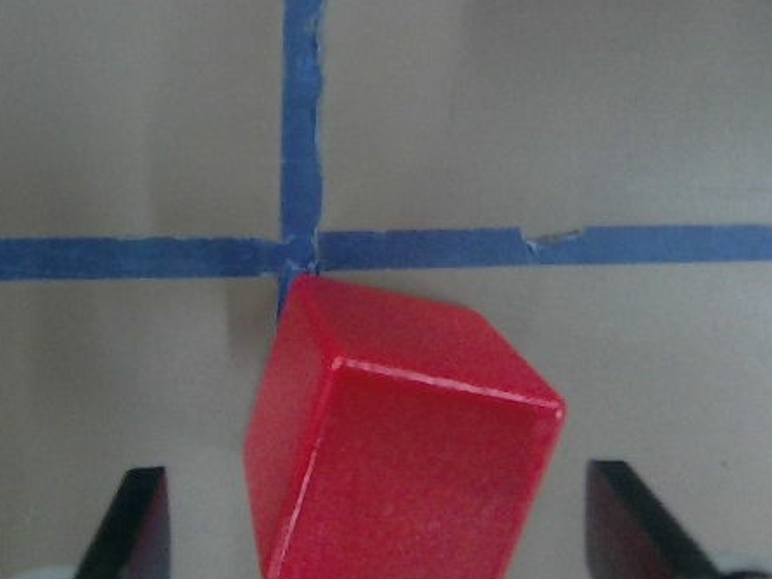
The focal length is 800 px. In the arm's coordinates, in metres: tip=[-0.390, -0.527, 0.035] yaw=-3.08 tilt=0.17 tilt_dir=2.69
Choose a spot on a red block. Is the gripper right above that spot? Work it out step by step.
Red block: pixel (403, 434)
Going straight down, the gripper lands at: (372, 492)
Offset right in the image ~ 0.003 m
Offset up in the image ~ 0.018 m
Image right, in the arm's axes = (cos(yaw), sin(yaw)) = (cos(-3.08), sin(-3.08)) = (-0.998, -0.062)
Image up, in the arm's axes = (-sin(yaw), cos(yaw)) = (0.062, -0.998)
Move = offset right * image right + offset up * image up = 0.003 * (-0.998, -0.062) + 0.018 * (0.062, -0.998) = (-0.002, -0.018) m
Target = tip + move = (-0.390, -0.527) + (-0.002, -0.018) = (-0.392, -0.545) m
Distance to move = sqrt((-0.002)**2 + (-0.018)**2) = 0.018 m
Lined up (within 0.02 m)? 0.018 < 0.02, so yes
